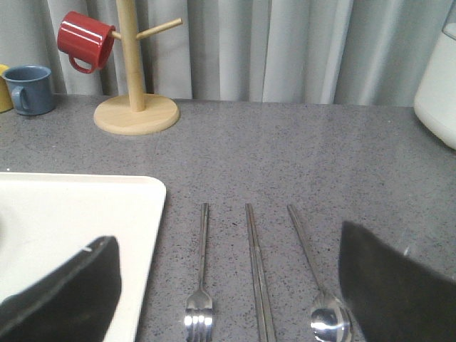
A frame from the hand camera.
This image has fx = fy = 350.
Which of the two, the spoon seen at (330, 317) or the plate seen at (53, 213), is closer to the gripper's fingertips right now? spoon
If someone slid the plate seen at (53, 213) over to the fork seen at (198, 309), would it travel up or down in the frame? down
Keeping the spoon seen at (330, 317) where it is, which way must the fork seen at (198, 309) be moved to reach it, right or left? right
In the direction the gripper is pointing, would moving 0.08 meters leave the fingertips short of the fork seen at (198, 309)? Yes.
